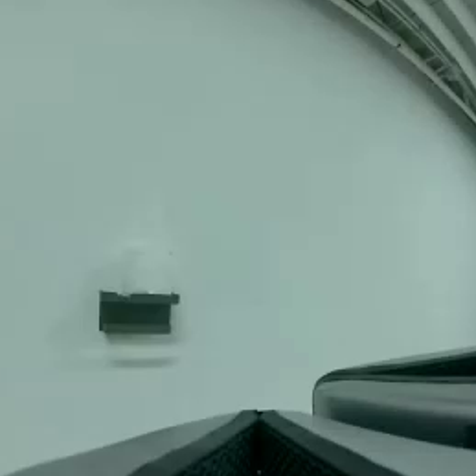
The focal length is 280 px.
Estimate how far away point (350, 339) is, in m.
1.024
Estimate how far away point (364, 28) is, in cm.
117.0
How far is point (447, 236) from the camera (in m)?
1.481
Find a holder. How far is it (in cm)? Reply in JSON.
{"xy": [136, 311], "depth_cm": 63.4}
